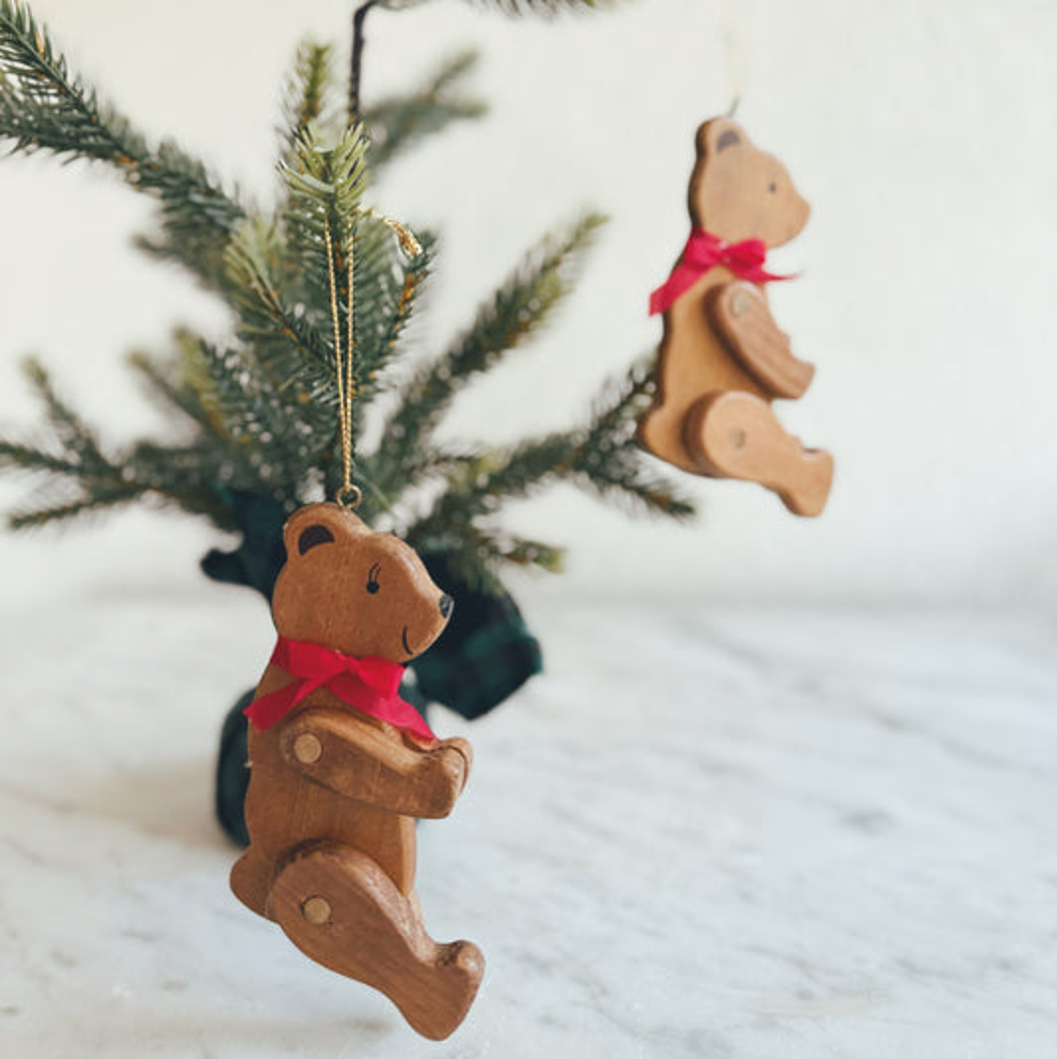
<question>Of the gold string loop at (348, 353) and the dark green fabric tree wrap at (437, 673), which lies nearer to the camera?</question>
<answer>The gold string loop.</answer>
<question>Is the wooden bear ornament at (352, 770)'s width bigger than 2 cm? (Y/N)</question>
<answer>Y.</answer>
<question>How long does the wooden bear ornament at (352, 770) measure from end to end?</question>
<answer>104 mm.</answer>
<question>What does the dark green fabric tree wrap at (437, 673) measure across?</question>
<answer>82 mm.</answer>
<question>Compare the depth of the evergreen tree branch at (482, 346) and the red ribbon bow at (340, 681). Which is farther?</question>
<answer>The evergreen tree branch.</answer>
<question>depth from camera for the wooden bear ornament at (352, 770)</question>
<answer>335 mm.</answer>
